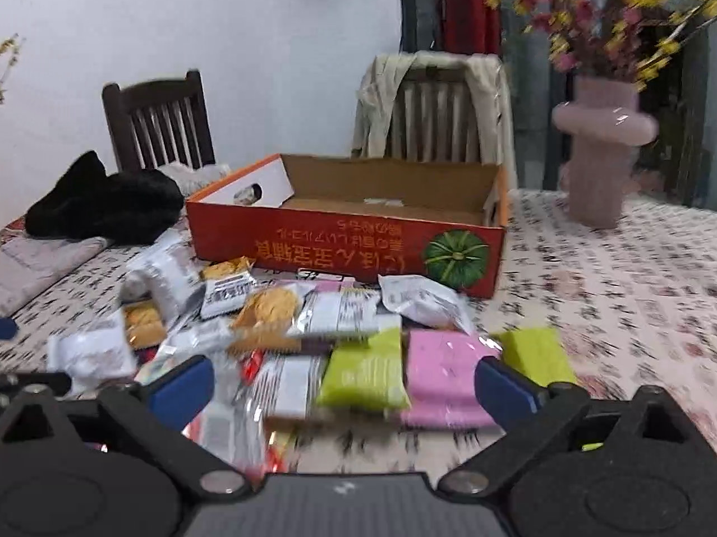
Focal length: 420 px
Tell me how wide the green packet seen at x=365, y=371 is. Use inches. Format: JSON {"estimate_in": 2}
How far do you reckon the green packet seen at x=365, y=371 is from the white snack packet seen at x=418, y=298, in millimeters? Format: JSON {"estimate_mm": 93}
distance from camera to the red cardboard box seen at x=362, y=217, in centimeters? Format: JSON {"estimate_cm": 36}
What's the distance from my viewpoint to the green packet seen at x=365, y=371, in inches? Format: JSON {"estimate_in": 10}
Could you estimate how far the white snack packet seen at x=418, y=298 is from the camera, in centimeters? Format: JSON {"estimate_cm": 32}
